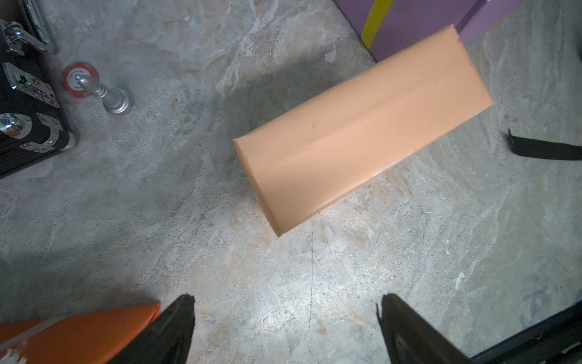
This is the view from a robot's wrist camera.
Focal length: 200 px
Measured at the fingertips, my distance to the box at (324, 148) is 81 millimeters.
